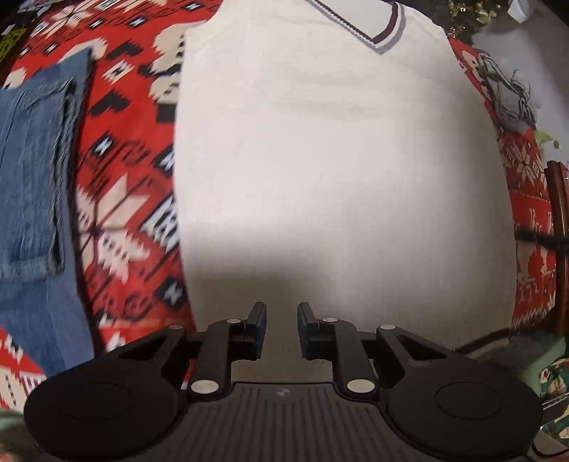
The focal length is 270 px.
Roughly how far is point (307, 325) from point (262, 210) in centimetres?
11.8

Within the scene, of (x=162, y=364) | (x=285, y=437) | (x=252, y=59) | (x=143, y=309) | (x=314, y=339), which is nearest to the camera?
(x=285, y=437)

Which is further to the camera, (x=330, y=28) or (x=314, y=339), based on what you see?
(x=330, y=28)

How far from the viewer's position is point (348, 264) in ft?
0.725

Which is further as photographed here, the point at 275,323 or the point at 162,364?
the point at 275,323

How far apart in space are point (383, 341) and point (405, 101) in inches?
11.19

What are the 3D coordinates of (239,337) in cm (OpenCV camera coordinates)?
(-1.8, 3.6, 10.0)

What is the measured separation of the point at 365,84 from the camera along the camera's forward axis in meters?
0.241

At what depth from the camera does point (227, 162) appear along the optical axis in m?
0.204

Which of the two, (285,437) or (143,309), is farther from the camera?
(143,309)

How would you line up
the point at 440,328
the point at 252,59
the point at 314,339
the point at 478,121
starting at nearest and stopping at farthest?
1. the point at 314,339
2. the point at 252,59
3. the point at 440,328
4. the point at 478,121

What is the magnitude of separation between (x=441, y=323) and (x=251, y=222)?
0.225 metres

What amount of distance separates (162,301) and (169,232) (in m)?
0.055

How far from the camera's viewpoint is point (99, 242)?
0.596 ft

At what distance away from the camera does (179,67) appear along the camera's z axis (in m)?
0.201

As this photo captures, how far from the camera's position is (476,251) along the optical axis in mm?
260

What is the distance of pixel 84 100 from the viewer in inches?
6.72

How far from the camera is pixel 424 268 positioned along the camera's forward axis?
240 mm

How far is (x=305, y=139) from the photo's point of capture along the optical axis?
22.0 cm

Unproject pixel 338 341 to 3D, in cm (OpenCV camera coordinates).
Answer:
(1.9, 3.2, 8.7)

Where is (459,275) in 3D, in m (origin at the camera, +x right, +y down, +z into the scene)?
(0.198, 0.031, 0.251)

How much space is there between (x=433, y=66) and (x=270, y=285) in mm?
377

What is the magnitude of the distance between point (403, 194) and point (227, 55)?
225 mm
